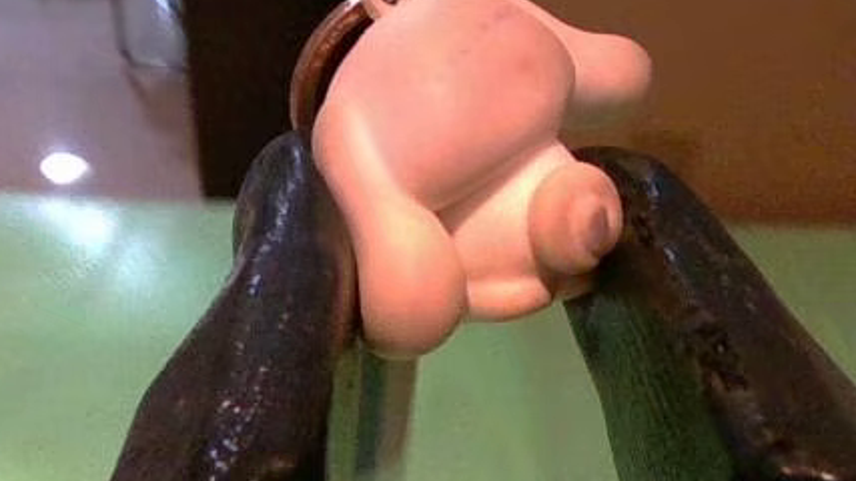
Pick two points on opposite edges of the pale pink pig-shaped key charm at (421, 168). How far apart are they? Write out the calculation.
Physical size ~ 3.2 cm
Opposite edges: (313, 148), (621, 205)
Size in the image = sqrt((621 - 313)**2 + (205 - 148)**2) = 313 px
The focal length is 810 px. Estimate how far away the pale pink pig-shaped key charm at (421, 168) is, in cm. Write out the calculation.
Depth = focal length * physical size / size in the image = 810 * 3.2 / 313 = 8.3 cm
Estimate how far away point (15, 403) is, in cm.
34.7
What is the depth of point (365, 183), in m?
0.08
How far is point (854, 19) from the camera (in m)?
0.46
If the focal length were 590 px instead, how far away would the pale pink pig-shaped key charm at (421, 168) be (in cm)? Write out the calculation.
Depth = focal length * physical size / size in the image = 590 * 3.2 / 313 = 6.0 cm
